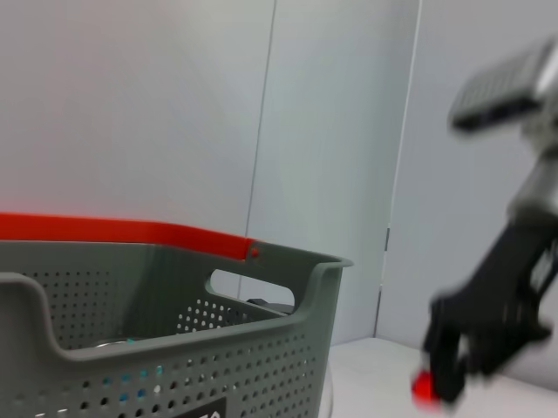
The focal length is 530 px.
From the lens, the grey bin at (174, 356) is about 28.4 cm away.
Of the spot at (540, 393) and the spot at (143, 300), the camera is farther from the spot at (540, 393).
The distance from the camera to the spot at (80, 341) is 52.0 cm.
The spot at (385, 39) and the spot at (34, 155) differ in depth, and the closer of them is the spot at (34, 155).
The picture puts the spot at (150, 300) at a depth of 56.5 cm.
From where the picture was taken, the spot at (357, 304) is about 94.0 cm away.
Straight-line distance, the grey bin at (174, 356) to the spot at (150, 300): 29.2 cm.
